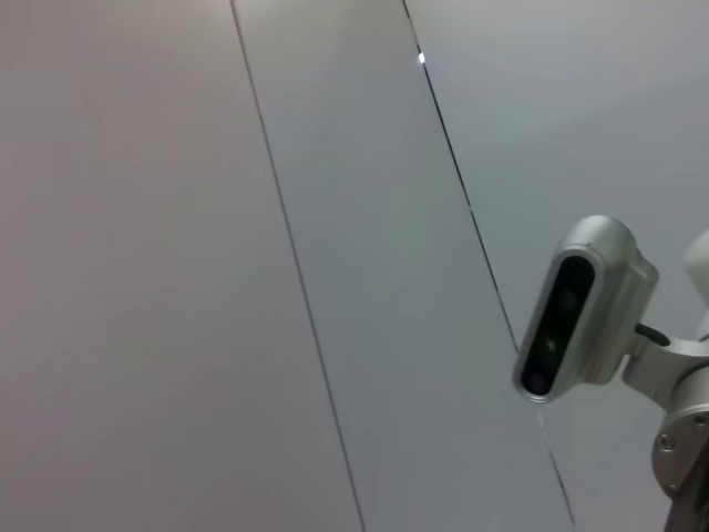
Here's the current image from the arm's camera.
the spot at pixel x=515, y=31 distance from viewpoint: 33.4 inches
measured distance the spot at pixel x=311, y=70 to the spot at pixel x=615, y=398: 21.2 inches
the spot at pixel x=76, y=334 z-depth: 15.7 inches
